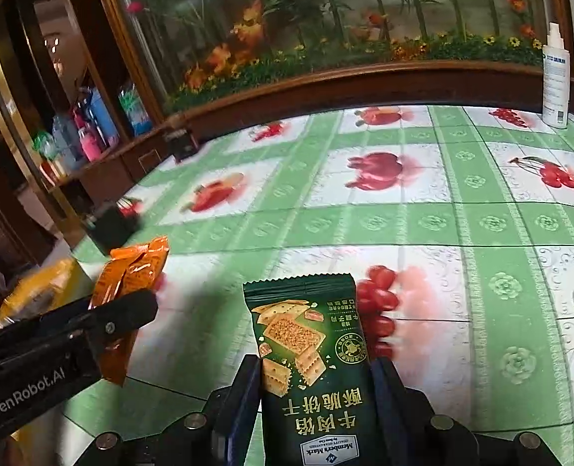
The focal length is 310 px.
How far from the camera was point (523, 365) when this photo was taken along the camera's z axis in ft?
0.389

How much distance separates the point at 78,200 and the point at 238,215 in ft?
6.837

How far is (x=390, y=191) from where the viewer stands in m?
0.282

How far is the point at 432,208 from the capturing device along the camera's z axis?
24.4cm

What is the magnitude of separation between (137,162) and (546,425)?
163.2 cm

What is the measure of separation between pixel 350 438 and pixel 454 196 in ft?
0.772

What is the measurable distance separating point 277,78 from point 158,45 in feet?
2.051

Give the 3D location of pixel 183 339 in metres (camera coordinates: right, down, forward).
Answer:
(-0.079, 0.077, 0.212)

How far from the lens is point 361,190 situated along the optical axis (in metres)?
0.297

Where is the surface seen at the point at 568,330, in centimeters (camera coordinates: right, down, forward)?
(16.9, 5.1, 11.9)

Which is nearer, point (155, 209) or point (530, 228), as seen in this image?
point (530, 228)

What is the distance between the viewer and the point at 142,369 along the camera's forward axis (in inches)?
7.88

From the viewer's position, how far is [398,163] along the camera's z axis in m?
0.322

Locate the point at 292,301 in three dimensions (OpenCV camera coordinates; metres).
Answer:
(0.003, 0.030, 0.133)

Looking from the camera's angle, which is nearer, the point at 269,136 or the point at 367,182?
the point at 367,182

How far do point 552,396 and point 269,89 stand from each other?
4.078 feet

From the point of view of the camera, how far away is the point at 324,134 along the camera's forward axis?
0.451 meters

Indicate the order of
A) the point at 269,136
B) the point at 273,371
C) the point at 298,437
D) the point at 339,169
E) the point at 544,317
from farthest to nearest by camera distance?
1. the point at 269,136
2. the point at 339,169
3. the point at 544,317
4. the point at 273,371
5. the point at 298,437

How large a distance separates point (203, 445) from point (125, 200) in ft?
1.833

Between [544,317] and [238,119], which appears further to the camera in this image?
[238,119]

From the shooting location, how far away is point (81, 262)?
39.2cm

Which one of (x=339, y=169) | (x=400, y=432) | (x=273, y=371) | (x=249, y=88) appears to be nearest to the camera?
(x=400, y=432)

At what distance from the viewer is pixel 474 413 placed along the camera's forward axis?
111 mm
